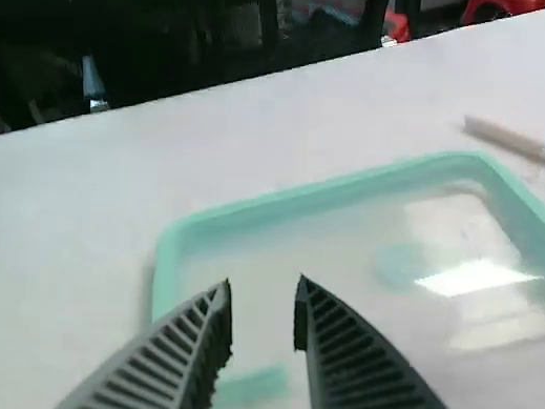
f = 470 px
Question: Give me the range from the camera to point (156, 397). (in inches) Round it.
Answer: 3 inches

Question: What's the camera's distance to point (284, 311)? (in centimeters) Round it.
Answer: 28 centimeters

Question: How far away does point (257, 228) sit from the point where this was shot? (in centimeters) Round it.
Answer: 33 centimeters

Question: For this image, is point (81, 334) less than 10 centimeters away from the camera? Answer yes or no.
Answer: No

